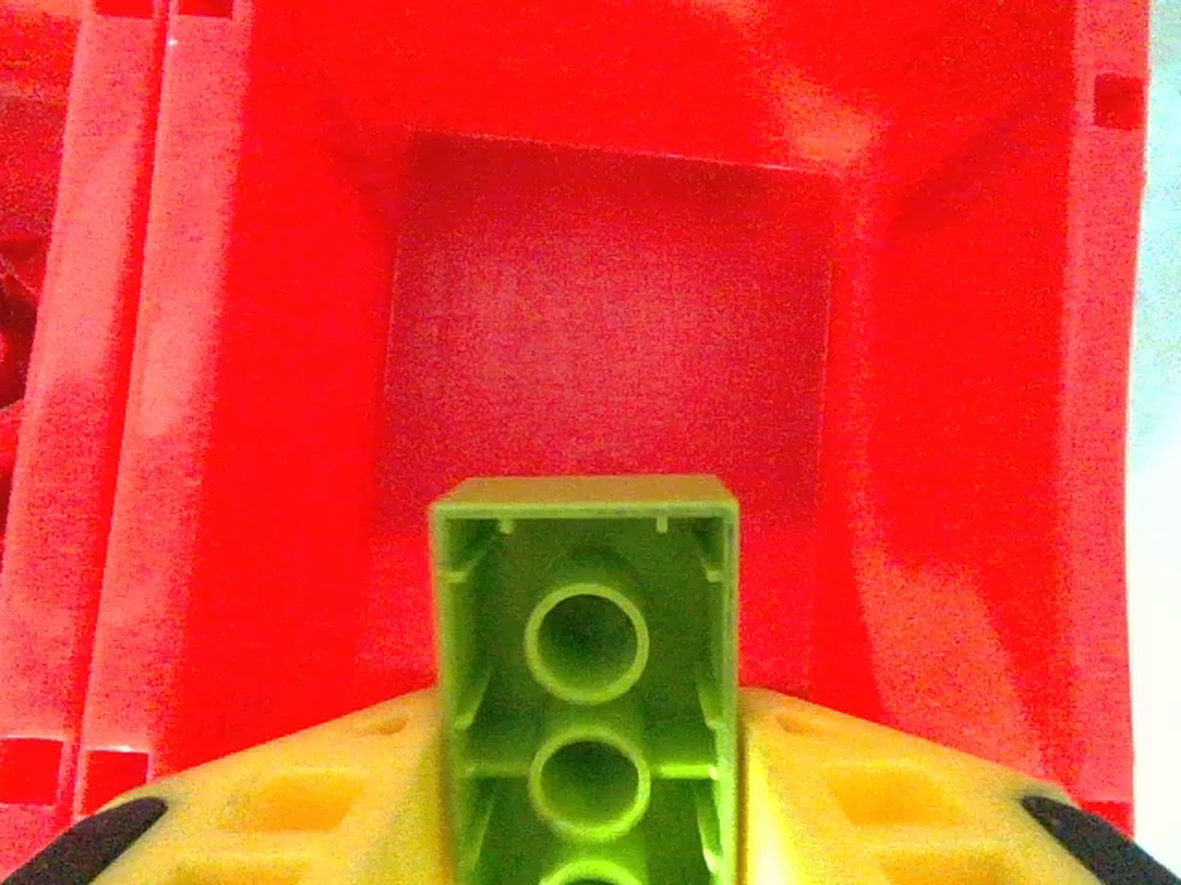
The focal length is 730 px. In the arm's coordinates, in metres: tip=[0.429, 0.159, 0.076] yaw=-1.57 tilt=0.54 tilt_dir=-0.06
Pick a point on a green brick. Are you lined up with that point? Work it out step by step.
Green brick: pixel (587, 627)
Where the gripper would land: (595, 724)
Error right in the picture: about -0.001 m
Error up in the picture: about 0.013 m
Picture right, in the arm's axes = (cos(yaw), sin(yaw)) = (cos(-1.57), sin(-1.57)) = (0.001, -1.000)
Picture up, in the arm's axes = (-sin(yaw), cos(yaw)) = (1.000, 0.001)
Move = error right * picture right + error up * picture up = -0.001 * (0.001, -1.000) + 0.013 * (1.000, 0.001) = (0.013, 0.001) m
Target = tip + move = (0.429, 0.159) + (0.013, 0.001) = (0.442, 0.160) m
Distance to move = sqrt(0.013^2 + 0.001^2) = 0.013 m
Lined up (within 0.02 m)? 0.013 < 0.02, so yes
